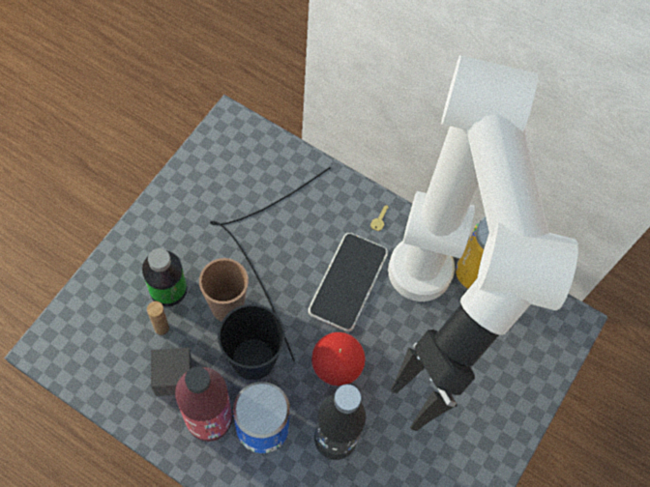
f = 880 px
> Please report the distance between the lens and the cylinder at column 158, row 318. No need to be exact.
4 ft
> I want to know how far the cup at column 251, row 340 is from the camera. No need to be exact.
4 ft
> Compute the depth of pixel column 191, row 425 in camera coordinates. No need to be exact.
4 ft
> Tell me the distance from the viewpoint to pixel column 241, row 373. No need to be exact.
4 ft
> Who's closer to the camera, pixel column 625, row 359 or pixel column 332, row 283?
pixel column 332, row 283
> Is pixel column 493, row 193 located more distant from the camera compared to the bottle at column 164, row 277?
no
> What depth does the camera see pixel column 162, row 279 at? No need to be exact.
4 ft
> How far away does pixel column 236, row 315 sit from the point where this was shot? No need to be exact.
4 ft
